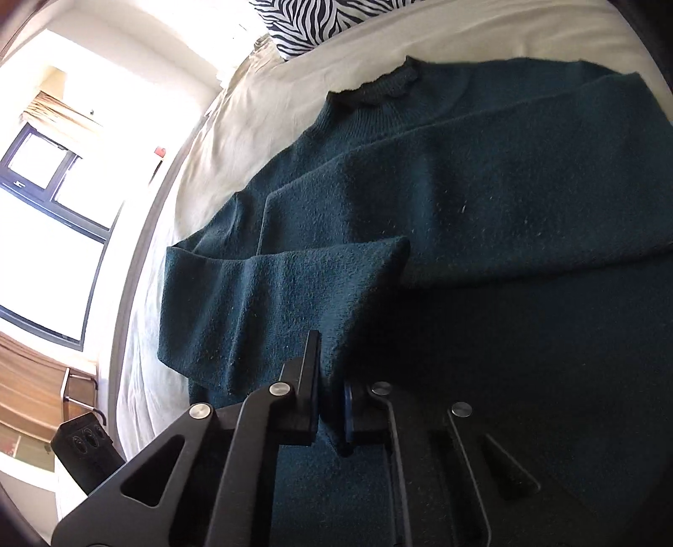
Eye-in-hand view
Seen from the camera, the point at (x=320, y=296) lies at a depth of 0.135 meters.
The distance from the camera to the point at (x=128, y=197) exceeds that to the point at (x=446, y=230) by 1.747 meters.
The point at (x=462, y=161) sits 0.129 meters from the camera.
